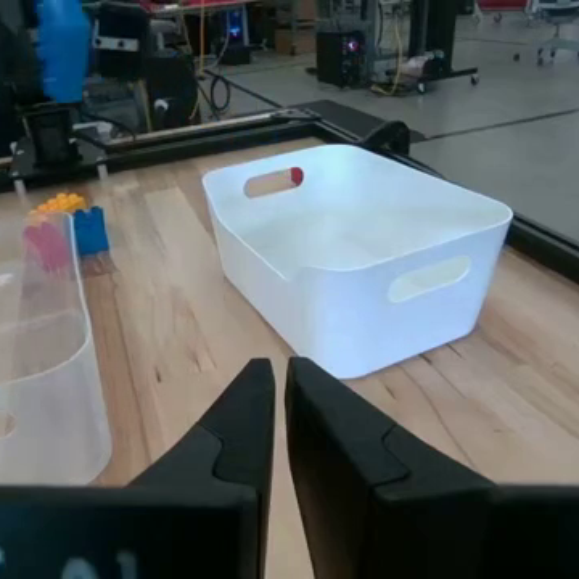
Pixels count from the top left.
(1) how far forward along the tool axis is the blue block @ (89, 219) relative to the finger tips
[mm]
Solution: 403 millimeters more.
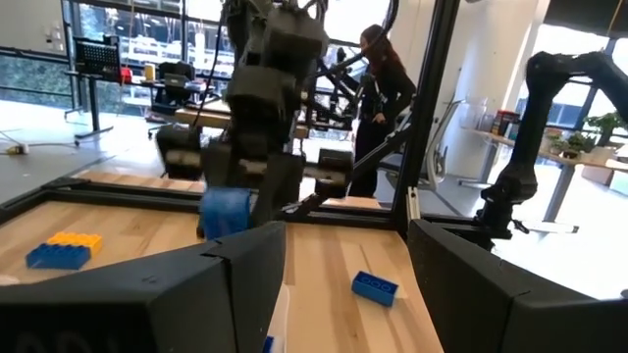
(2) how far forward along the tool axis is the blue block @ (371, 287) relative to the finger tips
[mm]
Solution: 299 millimeters more.
